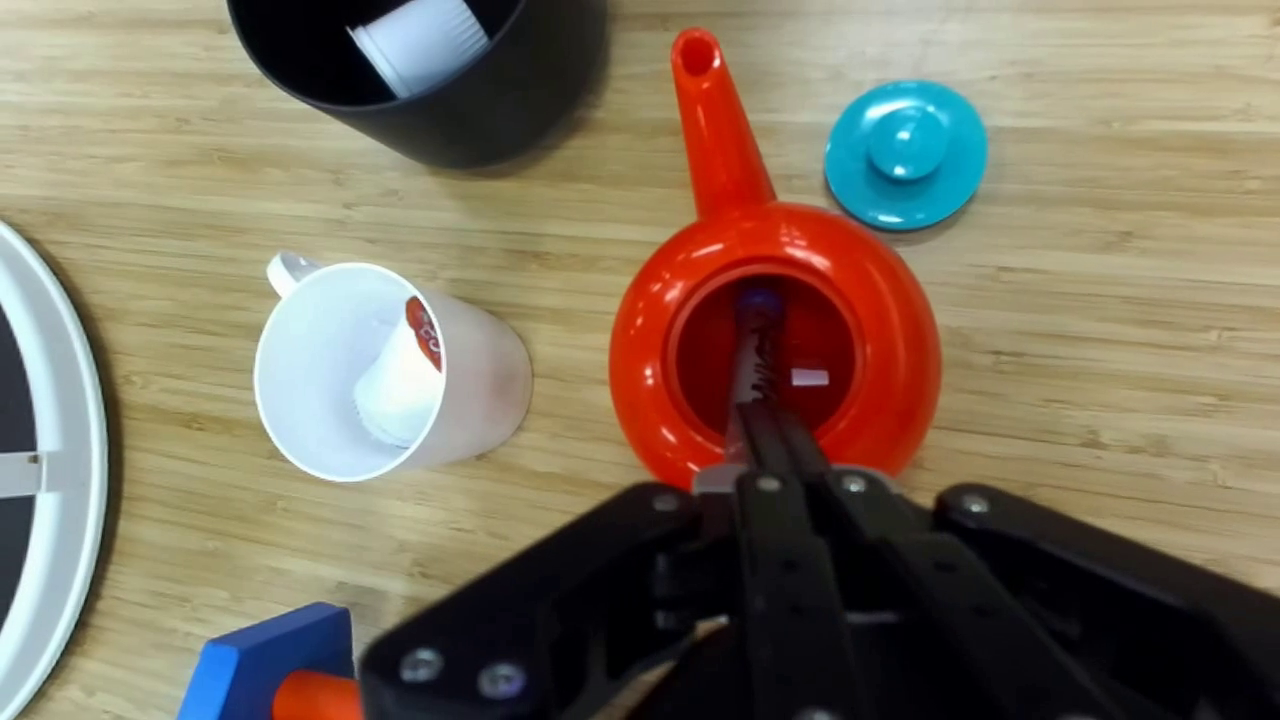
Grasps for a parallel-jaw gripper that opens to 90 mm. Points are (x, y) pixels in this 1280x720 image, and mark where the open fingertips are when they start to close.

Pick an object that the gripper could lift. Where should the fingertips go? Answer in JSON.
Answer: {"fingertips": [[414, 493], [439, 265]]}

